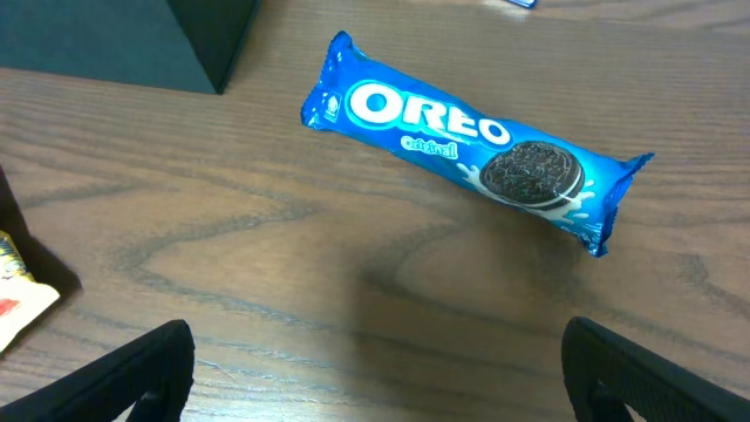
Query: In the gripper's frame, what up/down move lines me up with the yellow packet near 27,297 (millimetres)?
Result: Down 46 mm.
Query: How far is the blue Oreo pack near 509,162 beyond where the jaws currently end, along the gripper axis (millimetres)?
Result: 110 mm.
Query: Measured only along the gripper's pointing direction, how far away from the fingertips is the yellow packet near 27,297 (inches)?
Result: 3.1 in.
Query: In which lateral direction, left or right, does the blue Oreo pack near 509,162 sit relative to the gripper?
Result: Right.
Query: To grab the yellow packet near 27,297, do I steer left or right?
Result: Left.
